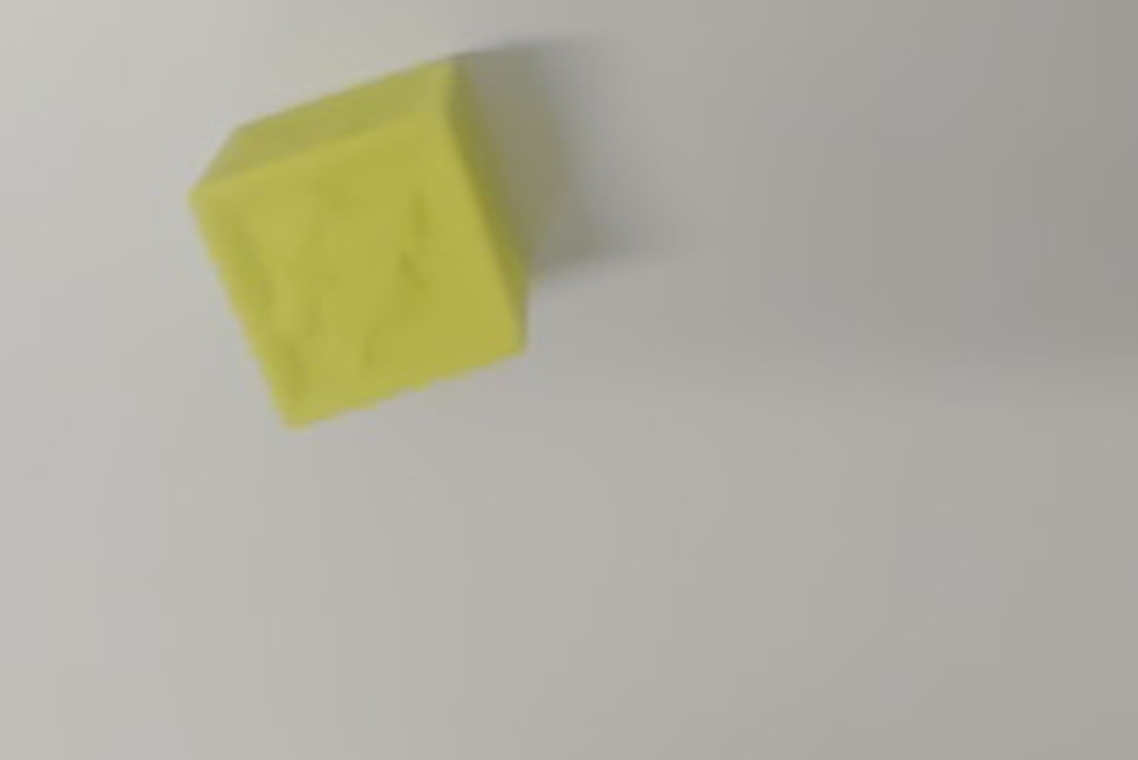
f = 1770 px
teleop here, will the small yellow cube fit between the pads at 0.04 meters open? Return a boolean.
false
